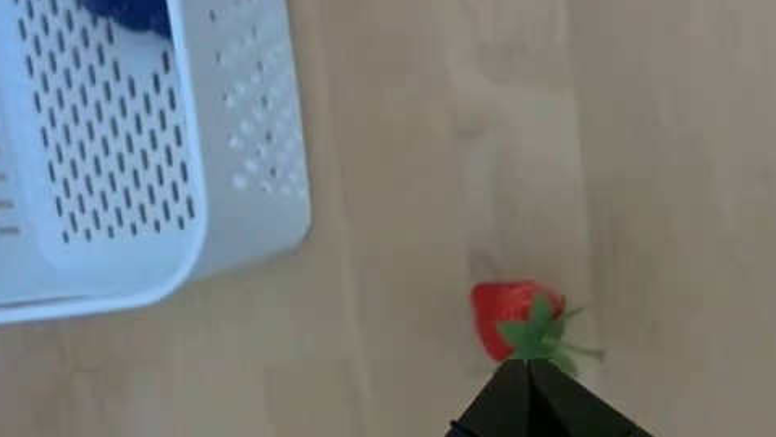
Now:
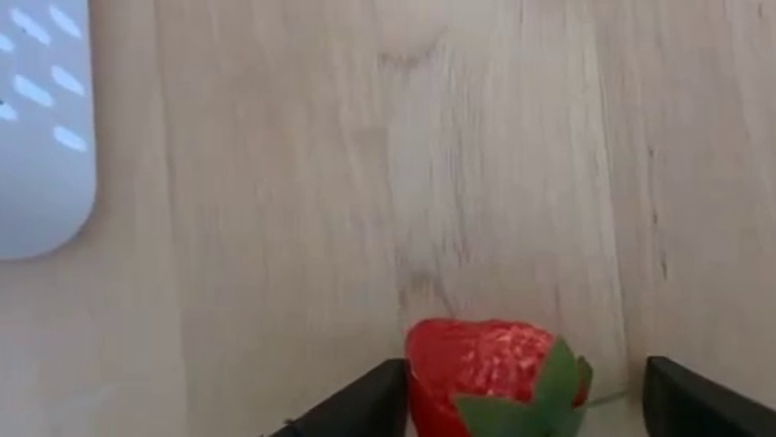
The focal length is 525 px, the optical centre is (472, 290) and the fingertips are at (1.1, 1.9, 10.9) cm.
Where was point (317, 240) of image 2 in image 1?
[425, 237]
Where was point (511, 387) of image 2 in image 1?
[522, 309]
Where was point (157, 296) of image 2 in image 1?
[345, 269]
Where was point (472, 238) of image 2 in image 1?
[507, 233]
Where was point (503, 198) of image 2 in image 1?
[524, 211]
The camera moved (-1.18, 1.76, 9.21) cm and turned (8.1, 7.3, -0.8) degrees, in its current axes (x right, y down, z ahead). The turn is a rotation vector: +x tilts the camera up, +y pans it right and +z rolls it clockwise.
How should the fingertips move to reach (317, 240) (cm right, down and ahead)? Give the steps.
In image 1: (425, 237)
Lens distortion: small
Without the rotation = (425, 237) rotated by (-8.1, -7.3, 0.8) degrees = (357, 310)
Parallax in y = 310 − 240 = 70 px
Pixels from centre = 310 − 290 = 20 px
Depth = (focal length × move down − pixels from centre × move ahead) ÷ parallax = (525 × 1.76 − 20 × 9.21) ÷ 70 = (924 − 184.2) ÷ 70 = 739.8 ÷ 70 = 10.6 cm
Right of the camera = (x − centre x) × depth ÷ focal length = (317 − 472) × 10.6 ÷ 525 = -3.1 cm
Down from the camera = (y − centre y) × depth ÷ focal length = (240 − 290) × 10.6 ÷ 525 = -1.0 cm
Offset = (right, down, depth) − fingertips = (-3.1, -1.0, 10.6) − (1.1, 1.9, 10.9) = (-4.2, -2.9, -0.3) cm
Between the fingers? no
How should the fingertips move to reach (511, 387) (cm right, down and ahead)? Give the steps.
In image 1: (522, 309)
Lens distortion: small
Without the rotation = (522, 309) rotated by (-8.1, -7.3, 0.8) degrees = (454, 384)
Parallax in x = 454 − 511 = -57 px
Pixels from centre = 454 − 472 = -18 px
Depth = (focal length × move right − pixels from centre × move ahead) ÷ parallax = (525 × (-1.18) − (-18) × 9.21) ÷ (-57) = (-619.5 − (-165.78)) ÷ (-57) = -453.72 ÷ (-57) = 8.0 cm
Right of the camera = (x − centre x) × depth ÷ focal length = (511 − 472) × 8.0 ÷ 525 = 0.6 cm
Down from the camera = (y − centre y) × depth ÷ focal length = (387 − 290) × 8.0 ÷ 525 = 1.5 cm
Offset = (right, down, depth) − fingertips = (0.6, 1.5, 8.0) − (1.1, 1.9, 10.9) = (-0.5, -0.4, -2.9) cm
Between the fingers? maybe
